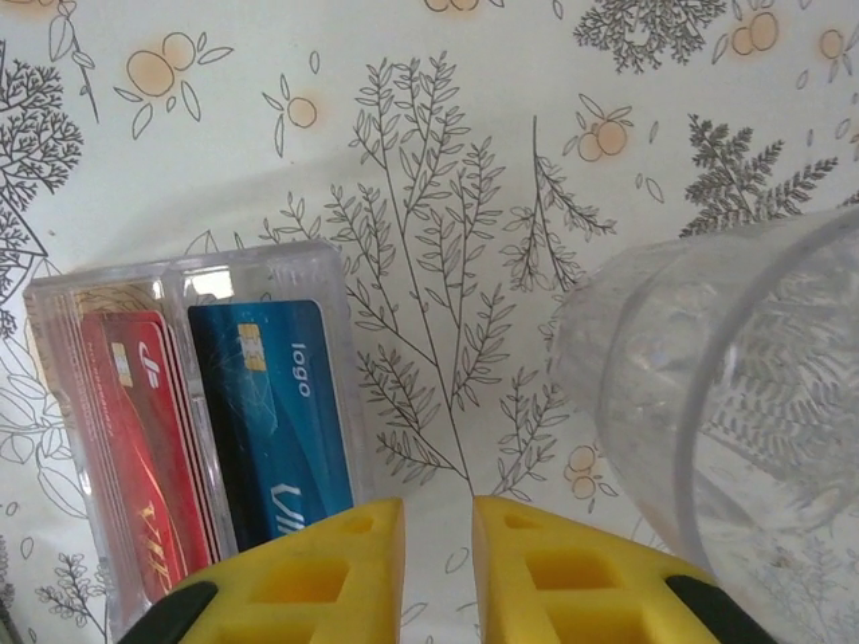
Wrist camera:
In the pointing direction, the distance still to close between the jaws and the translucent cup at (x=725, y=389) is seventy-eight millimetres.
